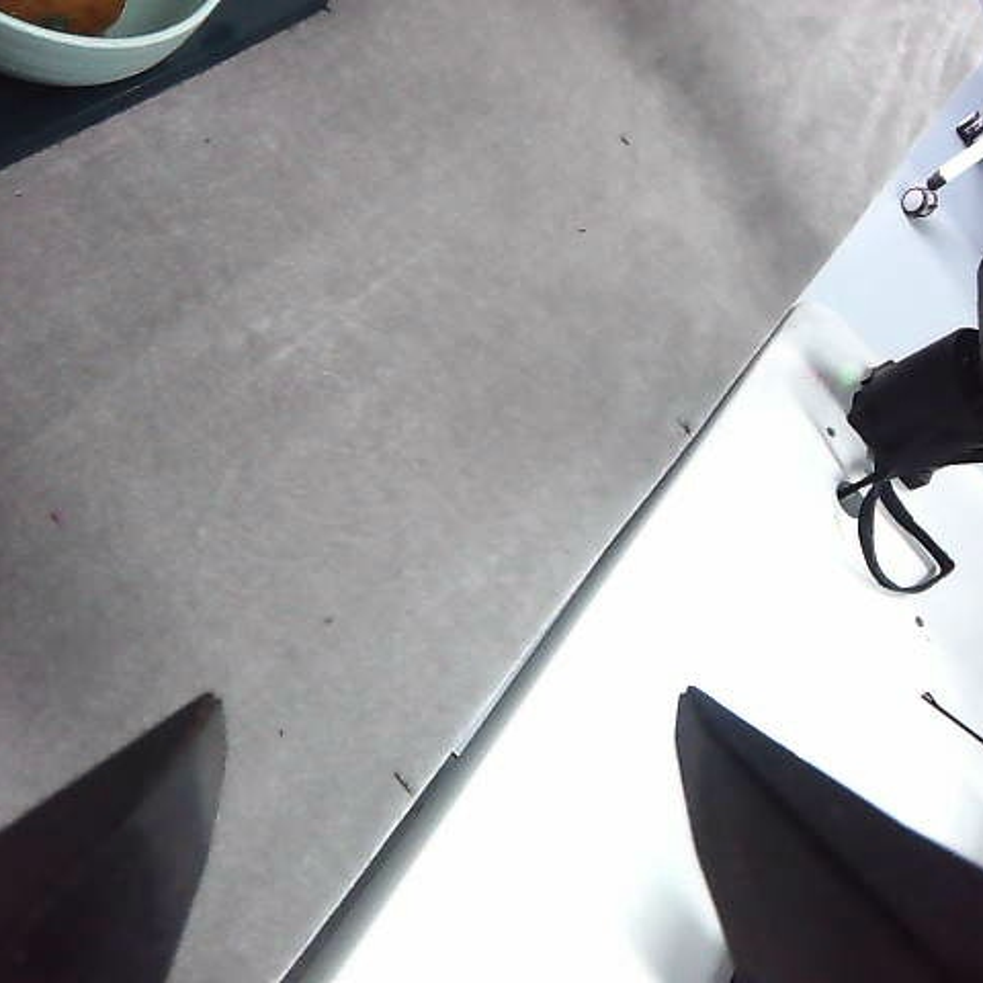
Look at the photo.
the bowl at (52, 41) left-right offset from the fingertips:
left 12.4cm
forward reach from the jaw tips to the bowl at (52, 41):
21.0cm
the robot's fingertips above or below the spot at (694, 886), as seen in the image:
above
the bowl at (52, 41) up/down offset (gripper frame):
up 10.0cm
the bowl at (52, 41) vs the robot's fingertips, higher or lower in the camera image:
higher
